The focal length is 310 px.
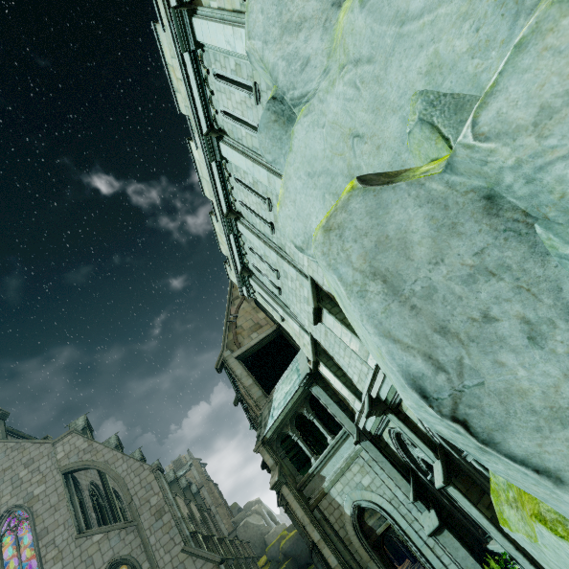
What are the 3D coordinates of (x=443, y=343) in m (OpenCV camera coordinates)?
(1.16, 0.43, 2.20)

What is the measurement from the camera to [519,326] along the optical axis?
1.95 metres

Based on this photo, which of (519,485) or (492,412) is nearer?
(492,412)

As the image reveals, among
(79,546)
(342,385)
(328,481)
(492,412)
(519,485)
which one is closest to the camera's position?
(492,412)

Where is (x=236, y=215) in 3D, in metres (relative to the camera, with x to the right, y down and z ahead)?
(-1.96, -2.82, 12.55)

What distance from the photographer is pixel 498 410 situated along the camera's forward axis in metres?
2.01

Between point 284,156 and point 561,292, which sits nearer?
point 561,292

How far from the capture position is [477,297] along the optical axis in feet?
6.83

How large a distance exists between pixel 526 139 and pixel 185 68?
10635 millimetres

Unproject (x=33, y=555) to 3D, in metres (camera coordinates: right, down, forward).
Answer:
(-26.96, 29.07, 33.42)

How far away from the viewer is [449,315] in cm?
218

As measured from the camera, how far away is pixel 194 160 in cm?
1300

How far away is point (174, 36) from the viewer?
8.91m

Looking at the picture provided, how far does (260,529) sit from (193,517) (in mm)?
15830

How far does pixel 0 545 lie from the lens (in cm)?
1789

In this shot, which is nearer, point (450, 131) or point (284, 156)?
point (450, 131)

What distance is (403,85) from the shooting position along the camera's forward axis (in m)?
2.86

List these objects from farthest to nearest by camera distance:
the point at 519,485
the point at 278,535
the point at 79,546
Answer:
the point at 278,535, the point at 79,546, the point at 519,485

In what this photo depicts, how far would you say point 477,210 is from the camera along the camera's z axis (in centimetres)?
208

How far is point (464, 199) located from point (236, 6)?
7.54 m

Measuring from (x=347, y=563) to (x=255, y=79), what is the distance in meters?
16.8

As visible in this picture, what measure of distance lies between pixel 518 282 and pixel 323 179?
2.89 metres

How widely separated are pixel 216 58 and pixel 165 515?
73.7 ft
